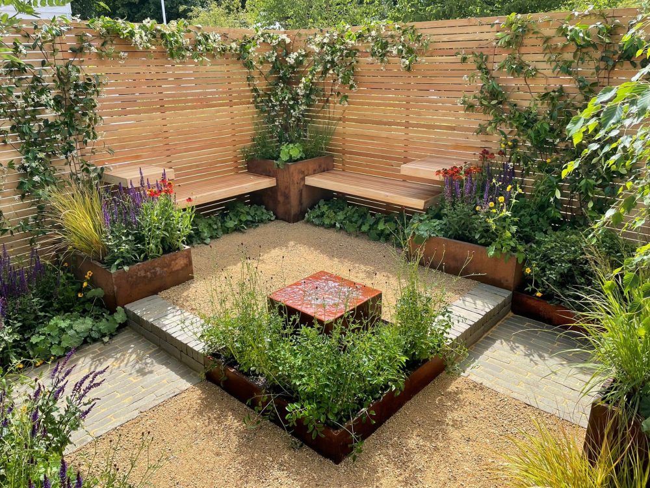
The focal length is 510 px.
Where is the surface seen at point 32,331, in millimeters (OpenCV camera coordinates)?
(-2219, 663, 3838)

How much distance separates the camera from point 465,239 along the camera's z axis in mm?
4781

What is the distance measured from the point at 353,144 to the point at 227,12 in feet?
53.4

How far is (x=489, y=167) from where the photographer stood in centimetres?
519

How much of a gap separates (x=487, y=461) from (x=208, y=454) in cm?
152

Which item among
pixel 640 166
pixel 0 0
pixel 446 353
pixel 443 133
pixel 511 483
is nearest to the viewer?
pixel 0 0

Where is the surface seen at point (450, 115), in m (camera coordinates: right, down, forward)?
(1.37, -1.40, 5.53)

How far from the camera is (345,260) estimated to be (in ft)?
17.5

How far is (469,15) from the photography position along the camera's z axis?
509 inches

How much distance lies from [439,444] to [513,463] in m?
0.53

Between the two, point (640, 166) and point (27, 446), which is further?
point (640, 166)

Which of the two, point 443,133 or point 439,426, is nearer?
point 439,426

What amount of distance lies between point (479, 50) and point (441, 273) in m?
2.30

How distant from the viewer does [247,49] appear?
6.21 metres

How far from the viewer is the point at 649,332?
195 cm

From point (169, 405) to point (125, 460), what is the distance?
501mm

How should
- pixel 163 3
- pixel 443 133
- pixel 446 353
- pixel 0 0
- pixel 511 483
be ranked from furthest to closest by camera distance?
pixel 163 3
pixel 443 133
pixel 446 353
pixel 511 483
pixel 0 0

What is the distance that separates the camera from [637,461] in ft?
6.75

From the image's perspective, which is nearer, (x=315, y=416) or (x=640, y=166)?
(x=315, y=416)

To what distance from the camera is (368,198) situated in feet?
19.6

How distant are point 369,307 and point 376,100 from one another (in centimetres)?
348

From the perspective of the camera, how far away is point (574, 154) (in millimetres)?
4566

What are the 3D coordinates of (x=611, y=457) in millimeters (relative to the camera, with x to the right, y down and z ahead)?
(1300, 964, 2293)
